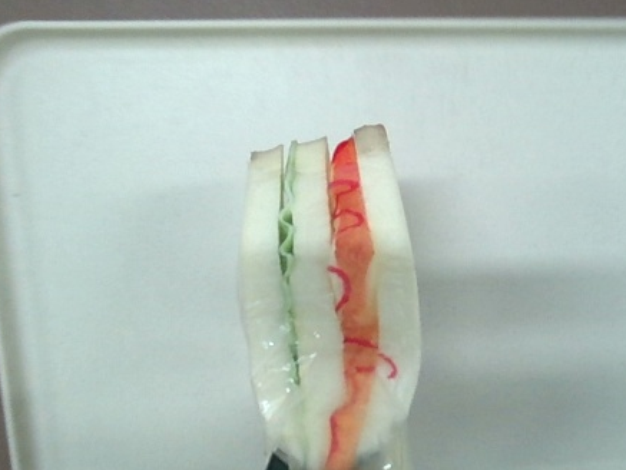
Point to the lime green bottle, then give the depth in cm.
This image doesn't seem to have a lime green bottle in it.

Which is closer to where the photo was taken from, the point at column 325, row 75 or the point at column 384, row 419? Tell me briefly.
The point at column 384, row 419 is the nearer one.

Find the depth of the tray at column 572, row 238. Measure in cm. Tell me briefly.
I'd say 27.0 cm.

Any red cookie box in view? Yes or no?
no

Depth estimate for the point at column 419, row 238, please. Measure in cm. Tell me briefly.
The depth is 27.7 cm.

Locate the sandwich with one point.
column 327, row 297

